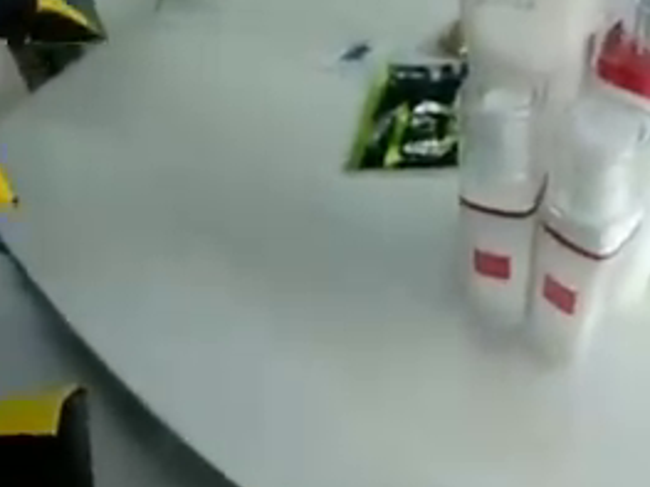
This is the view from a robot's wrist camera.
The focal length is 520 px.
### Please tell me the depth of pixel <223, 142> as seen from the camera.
The camera is 38.3 centimetres from pixel <223, 142>.

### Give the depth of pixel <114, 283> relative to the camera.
31.0 centimetres from the camera.

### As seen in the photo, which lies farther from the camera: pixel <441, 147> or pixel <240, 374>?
Pixel <441, 147>, it's more distant.

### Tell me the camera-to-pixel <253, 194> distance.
33.5 centimetres or so.

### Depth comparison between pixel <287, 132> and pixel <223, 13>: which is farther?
I'd go with pixel <223, 13>.

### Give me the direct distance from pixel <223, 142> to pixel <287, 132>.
Roughly 5.0 centimetres.

